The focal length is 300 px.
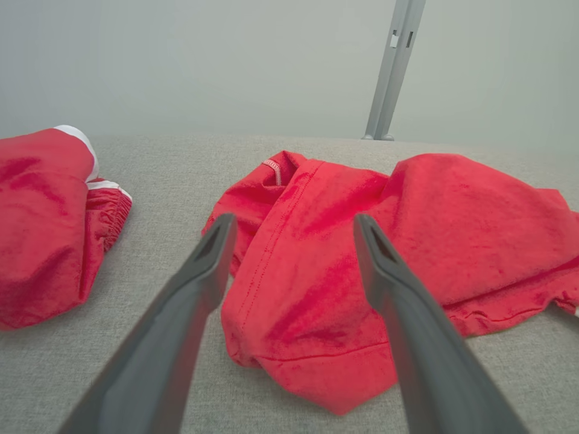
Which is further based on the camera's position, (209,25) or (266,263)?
(209,25)

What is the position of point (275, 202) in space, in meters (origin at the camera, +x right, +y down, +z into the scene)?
(-0.011, -0.012, 0.247)

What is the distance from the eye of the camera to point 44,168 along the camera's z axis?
191mm

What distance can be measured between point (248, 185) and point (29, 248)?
15.8 centimetres

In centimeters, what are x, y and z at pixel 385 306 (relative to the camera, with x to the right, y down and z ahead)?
(2.6, 2.4, 8.1)

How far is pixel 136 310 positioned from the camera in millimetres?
193

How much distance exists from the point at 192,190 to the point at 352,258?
181 millimetres

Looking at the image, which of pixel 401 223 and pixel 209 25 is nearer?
pixel 401 223

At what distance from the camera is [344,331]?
0.168 metres

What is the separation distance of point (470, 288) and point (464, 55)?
56.8 centimetres

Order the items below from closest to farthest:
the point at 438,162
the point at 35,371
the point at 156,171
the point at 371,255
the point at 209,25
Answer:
1. the point at 371,255
2. the point at 35,371
3. the point at 438,162
4. the point at 156,171
5. the point at 209,25

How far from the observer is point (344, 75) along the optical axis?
0.578 m

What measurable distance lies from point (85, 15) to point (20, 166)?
0.480 metres

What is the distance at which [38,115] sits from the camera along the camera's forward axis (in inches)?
23.53

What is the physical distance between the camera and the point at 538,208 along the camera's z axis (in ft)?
0.720

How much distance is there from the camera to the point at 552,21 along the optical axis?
525 mm

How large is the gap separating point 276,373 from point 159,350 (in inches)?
3.97

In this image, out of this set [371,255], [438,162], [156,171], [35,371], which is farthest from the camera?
[156,171]

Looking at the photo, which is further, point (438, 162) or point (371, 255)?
point (438, 162)

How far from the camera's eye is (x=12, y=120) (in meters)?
0.597

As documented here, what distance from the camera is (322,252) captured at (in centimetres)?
20.1

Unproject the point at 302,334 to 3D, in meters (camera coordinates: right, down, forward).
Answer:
(0.007, 0.064, 0.162)

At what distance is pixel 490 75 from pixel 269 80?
451 millimetres
